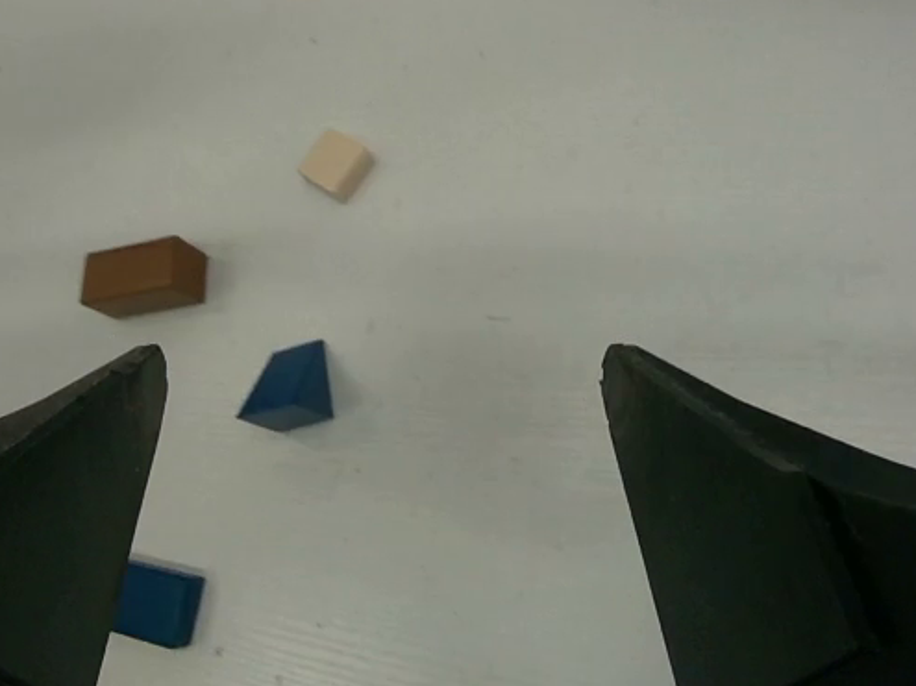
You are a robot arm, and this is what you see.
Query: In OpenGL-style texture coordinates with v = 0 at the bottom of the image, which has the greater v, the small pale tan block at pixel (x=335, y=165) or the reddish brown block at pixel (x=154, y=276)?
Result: the small pale tan block
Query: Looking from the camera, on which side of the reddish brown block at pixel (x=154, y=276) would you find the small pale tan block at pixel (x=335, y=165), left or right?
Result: right
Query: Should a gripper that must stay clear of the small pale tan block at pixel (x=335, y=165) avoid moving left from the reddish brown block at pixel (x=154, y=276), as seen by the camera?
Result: no
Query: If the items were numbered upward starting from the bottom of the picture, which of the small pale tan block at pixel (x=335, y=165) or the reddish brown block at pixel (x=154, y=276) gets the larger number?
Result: the small pale tan block
